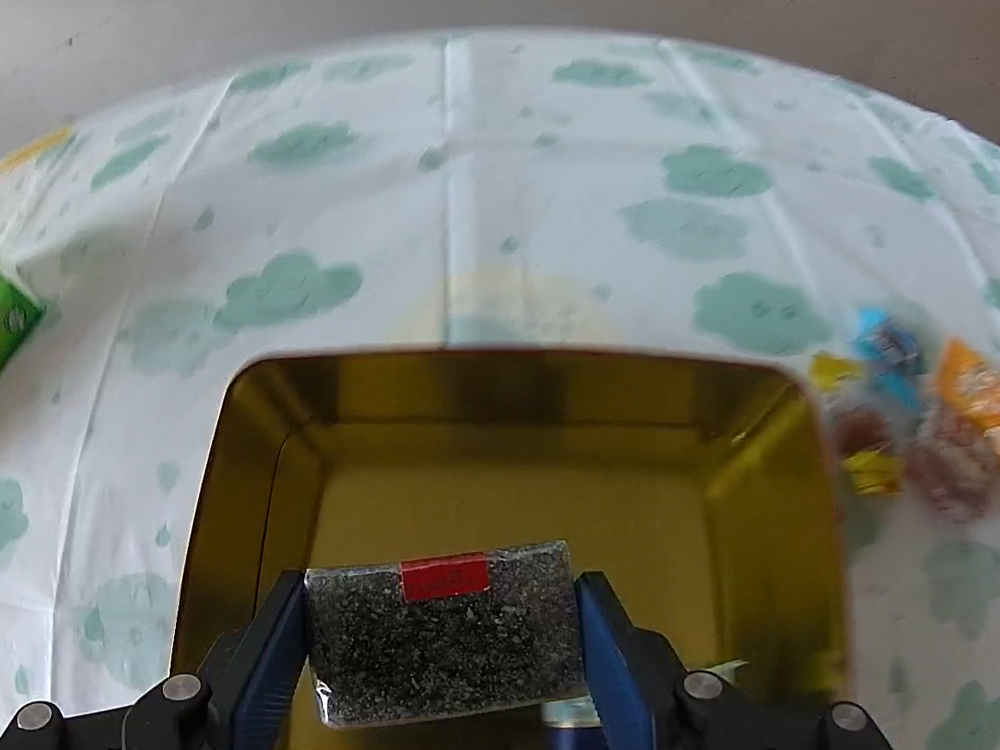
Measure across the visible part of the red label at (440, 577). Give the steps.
Physical size ~ 1.8 cm
Endpoints: (402, 582), (487, 571)
Size in the image = sqrt((487 - 402)**2 + (582 - 571)**2) = 86 px
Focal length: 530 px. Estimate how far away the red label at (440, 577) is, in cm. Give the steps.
Depth = focal length * physical size / size in the image = 530 * 1.8 / 86 = 11.1 cm
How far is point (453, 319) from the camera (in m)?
0.209
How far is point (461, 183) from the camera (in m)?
0.241
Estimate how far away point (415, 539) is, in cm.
17.5
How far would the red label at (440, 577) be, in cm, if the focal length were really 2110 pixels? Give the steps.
Depth = focal length * physical size / size in the image = 2110 * 1.8 / 86 = 44.2 cm
